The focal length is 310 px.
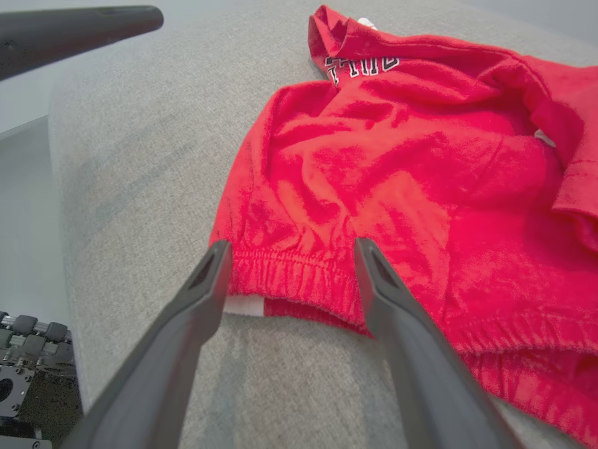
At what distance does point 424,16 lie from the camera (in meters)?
0.31

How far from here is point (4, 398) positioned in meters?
0.29

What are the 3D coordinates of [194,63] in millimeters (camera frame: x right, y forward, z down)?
(-102, 293, -157)

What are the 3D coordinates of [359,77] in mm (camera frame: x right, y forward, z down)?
(37, 189, -90)

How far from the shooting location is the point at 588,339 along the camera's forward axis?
0.10m

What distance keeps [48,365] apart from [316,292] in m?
0.38

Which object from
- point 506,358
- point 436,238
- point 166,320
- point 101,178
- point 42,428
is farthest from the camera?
point 42,428

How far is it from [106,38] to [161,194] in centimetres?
8.8

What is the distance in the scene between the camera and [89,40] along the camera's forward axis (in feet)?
0.44

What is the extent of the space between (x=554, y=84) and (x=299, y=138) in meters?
0.12

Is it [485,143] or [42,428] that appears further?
[42,428]

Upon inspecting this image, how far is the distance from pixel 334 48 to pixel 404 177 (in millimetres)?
106

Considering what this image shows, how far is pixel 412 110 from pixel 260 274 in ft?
0.43

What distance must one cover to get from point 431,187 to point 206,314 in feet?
0.37

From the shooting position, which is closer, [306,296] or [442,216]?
[306,296]

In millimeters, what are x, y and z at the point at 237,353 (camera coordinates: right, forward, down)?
(-26, 129, 55)

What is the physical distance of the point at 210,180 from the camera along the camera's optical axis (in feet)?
0.62

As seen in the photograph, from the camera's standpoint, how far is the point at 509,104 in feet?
0.58

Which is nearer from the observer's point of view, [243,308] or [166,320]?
[166,320]

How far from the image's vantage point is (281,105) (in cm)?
17.0

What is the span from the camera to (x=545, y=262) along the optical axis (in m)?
0.12

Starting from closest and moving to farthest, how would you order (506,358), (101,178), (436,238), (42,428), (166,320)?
(166,320)
(506,358)
(436,238)
(101,178)
(42,428)

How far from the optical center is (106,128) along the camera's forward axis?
254 millimetres
